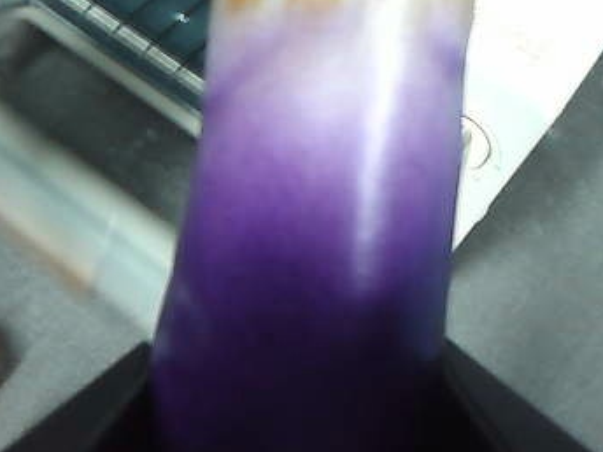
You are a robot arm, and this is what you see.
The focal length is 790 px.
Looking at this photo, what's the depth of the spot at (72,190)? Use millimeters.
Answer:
I'd say 512 mm.
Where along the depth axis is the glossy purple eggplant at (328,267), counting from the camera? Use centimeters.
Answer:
The camera is 9.0 cm from the glossy purple eggplant at (328,267).
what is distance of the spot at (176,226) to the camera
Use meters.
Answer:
Close to 0.516 m.
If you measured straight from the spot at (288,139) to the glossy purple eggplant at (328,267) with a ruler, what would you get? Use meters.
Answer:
Around 0.016 m.
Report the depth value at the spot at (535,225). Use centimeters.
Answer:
Depth: 57.0 cm.
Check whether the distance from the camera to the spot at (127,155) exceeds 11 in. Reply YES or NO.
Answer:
YES
